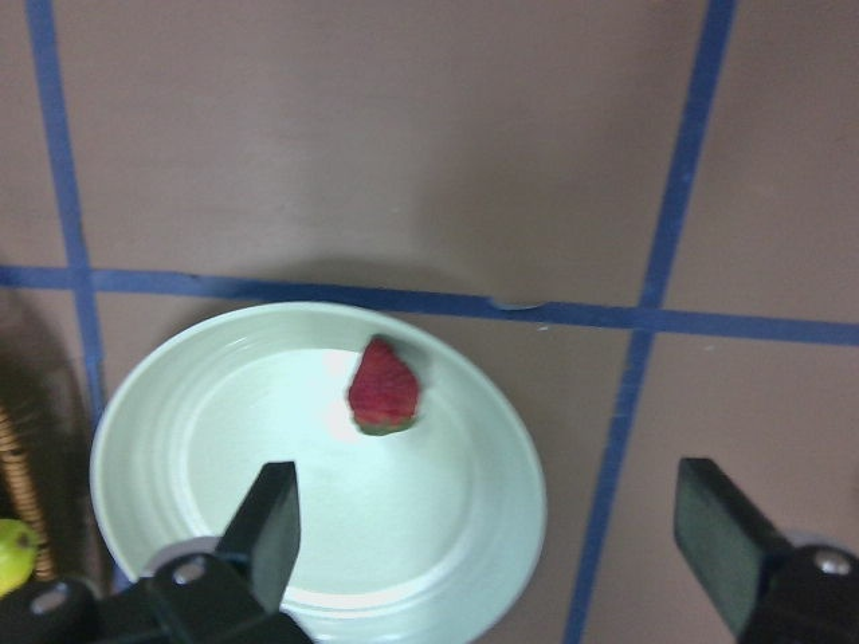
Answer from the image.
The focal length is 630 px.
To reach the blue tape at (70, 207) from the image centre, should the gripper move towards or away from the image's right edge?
away from

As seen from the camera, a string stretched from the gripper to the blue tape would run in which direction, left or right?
left

